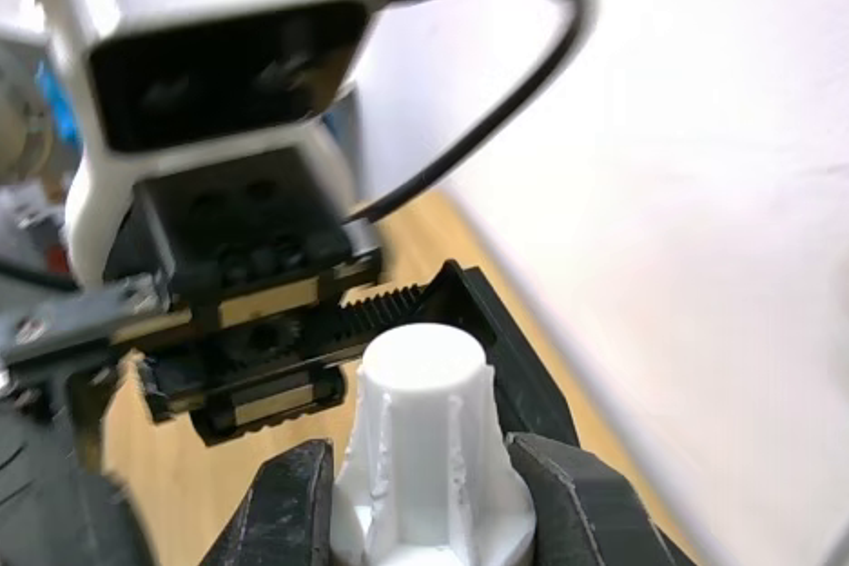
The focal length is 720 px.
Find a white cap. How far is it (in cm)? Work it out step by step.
Location: (432, 519)
Endpoints: (332, 509), (532, 509)
Size in pixels = 532 - 332 = 200 px
Real size ≈ 2.4 cm
Depth = focal length × real size / size in pixels = 720 × 2.4 / 200 = 8.6 cm
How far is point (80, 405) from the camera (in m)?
0.127
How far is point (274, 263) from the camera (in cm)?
13.2
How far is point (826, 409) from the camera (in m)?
0.254
